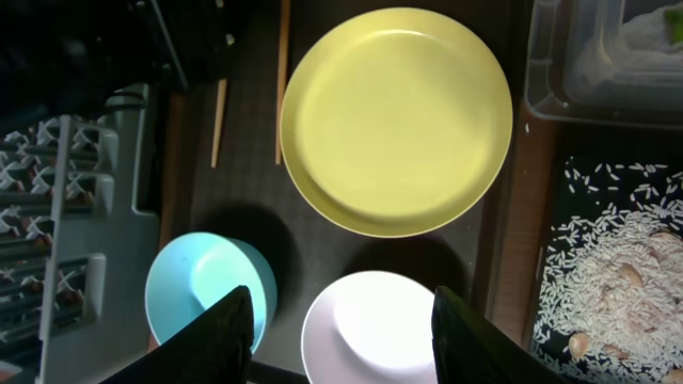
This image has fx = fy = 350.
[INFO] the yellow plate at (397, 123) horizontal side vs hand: right
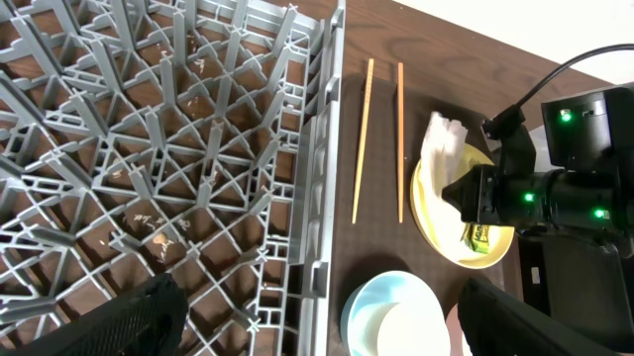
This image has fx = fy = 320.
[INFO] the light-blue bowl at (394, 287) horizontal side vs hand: right
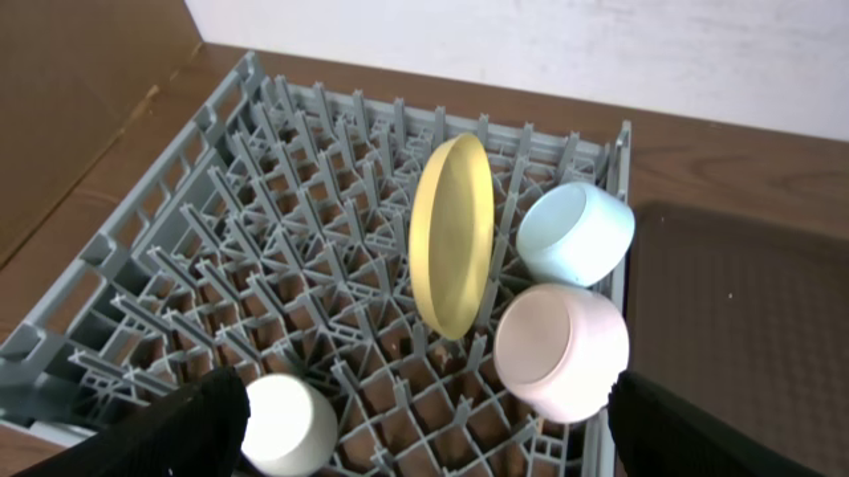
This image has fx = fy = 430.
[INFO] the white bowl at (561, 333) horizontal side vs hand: right
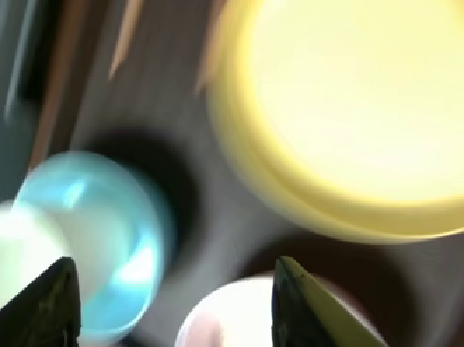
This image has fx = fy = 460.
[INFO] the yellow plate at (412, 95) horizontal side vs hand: right
